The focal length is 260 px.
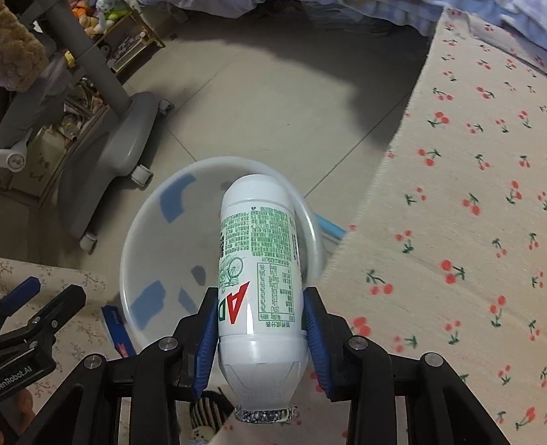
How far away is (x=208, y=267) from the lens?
0.338 meters

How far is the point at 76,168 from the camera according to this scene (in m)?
0.796

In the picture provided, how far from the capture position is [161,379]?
0.056 metres

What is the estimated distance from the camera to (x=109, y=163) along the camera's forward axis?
67.6 centimetres

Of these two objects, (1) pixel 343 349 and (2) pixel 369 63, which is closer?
(1) pixel 343 349

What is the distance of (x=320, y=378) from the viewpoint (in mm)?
72

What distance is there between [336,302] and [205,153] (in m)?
0.613

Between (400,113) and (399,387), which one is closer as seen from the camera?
(399,387)

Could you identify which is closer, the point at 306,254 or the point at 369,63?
the point at 306,254

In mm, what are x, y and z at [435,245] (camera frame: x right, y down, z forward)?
(95, 13, 131)

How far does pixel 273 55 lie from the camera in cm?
71.9

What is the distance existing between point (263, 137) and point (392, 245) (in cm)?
52.7

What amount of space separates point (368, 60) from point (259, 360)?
29.69 inches

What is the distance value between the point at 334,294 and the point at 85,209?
0.851 metres

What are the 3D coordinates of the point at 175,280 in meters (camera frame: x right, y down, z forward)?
(-0.112, 0.066, 0.278)

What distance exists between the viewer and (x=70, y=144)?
1099mm

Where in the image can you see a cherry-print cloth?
[491, 207]

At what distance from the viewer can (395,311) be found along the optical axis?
0.128 metres
